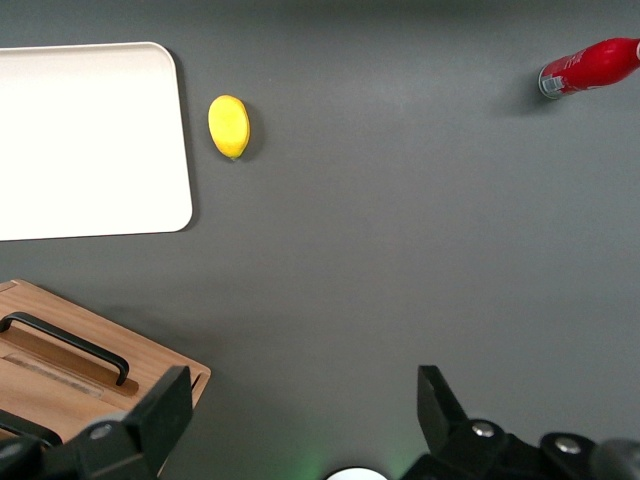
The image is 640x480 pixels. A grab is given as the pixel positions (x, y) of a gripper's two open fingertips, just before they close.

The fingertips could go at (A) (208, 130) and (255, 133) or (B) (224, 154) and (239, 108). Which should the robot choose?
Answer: A

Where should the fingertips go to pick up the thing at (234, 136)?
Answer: [[206, 130], [257, 128]]

